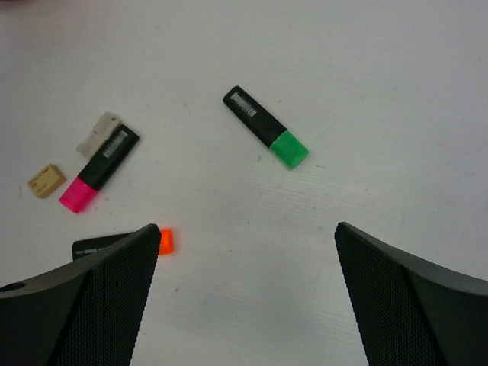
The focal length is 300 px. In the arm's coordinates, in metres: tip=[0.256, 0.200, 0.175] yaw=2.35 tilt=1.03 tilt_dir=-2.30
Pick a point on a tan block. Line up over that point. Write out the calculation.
Tan block: at (46, 181)
Spot straight below the gripper: (264, 228)
Gap right in the image ≈ -0.233 m
Gap up in the image ≈ 0.049 m
Image right, in the arm's axes = (cos(yaw), sin(yaw)) = (cos(2.35), sin(2.35)) = (-0.703, 0.711)
Image up, in the arm's axes = (-sin(yaw), cos(yaw)) = (-0.711, -0.703)
Move = gap right · image right + gap up · image up = -0.233 · (-0.703, 0.711) + 0.049 · (-0.711, -0.703) = (0.129, -0.200) m
New position = tip + move = (0.256, 0.200) + (0.129, -0.200) = (0.385, 0.000) m
Distance to move = √(0.129² + (-0.200)²) = 0.238 m
Lined up to begin with (within 0.02 m)? 0.238 ≥ 0.02, so no
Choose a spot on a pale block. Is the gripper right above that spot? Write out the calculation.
Pale block: at (97, 131)
Spot straight below the gripper: (264, 228)
Gap right in the image ≈ -0.177 m
Gap up in the image ≈ 0.102 m
Image right, in the arm's axes = (cos(yaw), sin(yaw)) = (cos(2.35), sin(2.35)) = (-0.703, 0.711)
Image up, in the arm's axes = (-sin(yaw), cos(yaw)) = (-0.711, -0.703)
Move = gap right · image right + gap up · image up = -0.177 · (-0.703, 0.711) + 0.102 · (-0.711, -0.703) = (0.052, -0.198) m
New position = tip + move = (0.256, 0.200) + (0.052, -0.198) = (0.308, 0.002) m
Distance to move = √(0.052² + (-0.198)²) = 0.205 m
Lined up (within 0.02 m)? 0.205 ≥ 0.02, so no
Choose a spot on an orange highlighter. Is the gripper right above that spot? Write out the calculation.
Orange highlighter: at (167, 242)
Spot straight below the gripper: (264, 228)
Gap right in the image ≈ -0.097 m
Gap up in the image ≈ -0.014 m
Image right, in the arm's axes = (cos(yaw), sin(yaw)) = (cos(2.35), sin(2.35)) = (-0.703, 0.711)
Image up, in the arm's axes = (-sin(yaw), cos(yaw)) = (-0.711, -0.703)
Move = gap right · image right + gap up · image up = -0.097 · (-0.703, 0.711) + (-0.014) · (-0.711, -0.703) = (0.078, -0.059) m
New position = tip + move = (0.256, 0.200) + (0.078, -0.059) = (0.334, 0.141) m
Distance to move = √(0.078² + (-0.059)²) = 0.098 m
Lined up (within 0.02 m)? 0.098 ≥ 0.02, so no
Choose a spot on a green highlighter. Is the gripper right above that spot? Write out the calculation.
Green highlighter: at (267, 127)
Spot straight below the gripper: (264, 228)
Gap right in the image ≈ 0.004 m
Gap up in the image ≈ 0.100 m
Image right, in the arm's axes = (cos(yaw), sin(yaw)) = (cos(2.35), sin(2.35)) = (-0.703, 0.711)
Image up, in the arm's axes = (-sin(yaw), cos(yaw)) = (-0.711, -0.703)
Move = gap right · image right + gap up · image up = 0.004 · (-0.703, 0.711) + 0.100 · (-0.711, -0.703) = (-0.074, -0.067) m
New position = tip + move = (0.256, 0.200) + (-0.074, -0.067) = (0.182, 0.133) m
Distance to move = √((-0.074)² + (-0.067)²) = 0.100 m
Lined up (within 0.02 m)? 0.100 ≥ 0.02, so no
